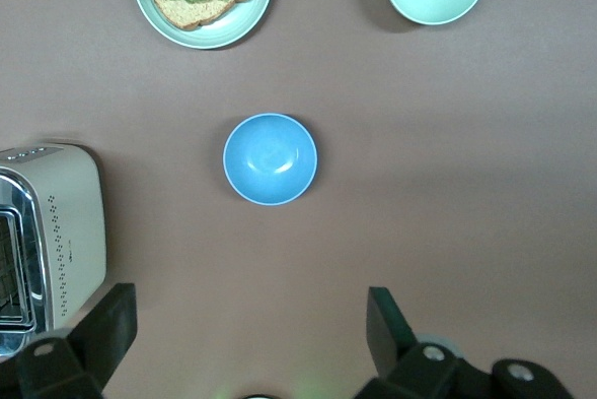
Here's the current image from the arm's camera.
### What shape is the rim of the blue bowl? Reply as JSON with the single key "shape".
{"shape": "circle"}

### What's the forward offset of the toaster seen at 63,236 from the fingertips along the tool axis in metres?
~0.347 m

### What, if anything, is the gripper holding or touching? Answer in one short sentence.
The gripper doesn't appear to be holding anything.

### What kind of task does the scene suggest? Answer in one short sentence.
The robot seems to be doing a kitchen task, such as preparing or serving food.

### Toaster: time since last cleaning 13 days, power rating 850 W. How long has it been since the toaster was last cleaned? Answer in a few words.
13 days

